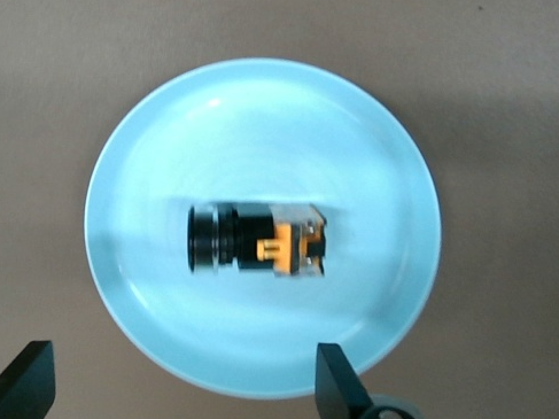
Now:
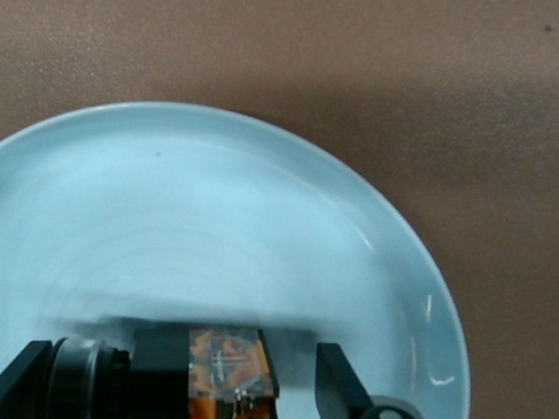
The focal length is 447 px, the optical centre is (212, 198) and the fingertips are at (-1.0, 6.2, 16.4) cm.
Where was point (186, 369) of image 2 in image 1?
[271, 214]
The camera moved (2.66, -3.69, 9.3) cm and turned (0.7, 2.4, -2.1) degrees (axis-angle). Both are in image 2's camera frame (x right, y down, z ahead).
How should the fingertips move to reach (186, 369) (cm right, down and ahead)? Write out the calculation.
In image 1: (271, 214)
Lens distortion: small
Corrected for the turn = (271, 214) rotated by (-0.7, -2.4, 2.1) degrees = (251, 221)
Disparity in y = 221 - 369 = -148 px
Pixels from centre = 221 - 198 = 23 px
Depth = (focal length × move down - pixels from centre × move ahead) / disparity = (447 × (-3.69) - 23 × 9.3) / (-148) = (-1649.43 - 213.9) / (-148) = -1863.33 / (-148) = 12.6 cm
Right of the camera = (x - centre x) × depth / focal length = (186 - 212) × 12.6 / 447 = -0.7 cm
Down from the camera = (y - centre y) × depth / focal length = (369 - 198) × 12.6 / 447 = 4.8 cm
From the fingertips = (right, down, depth) - fingertips = (-0.7, 4.8, 12.6) - (-1.0, 6.2, 16.4) = (0.3, -1.4, -3.8) cm
Between the fingers? maybe
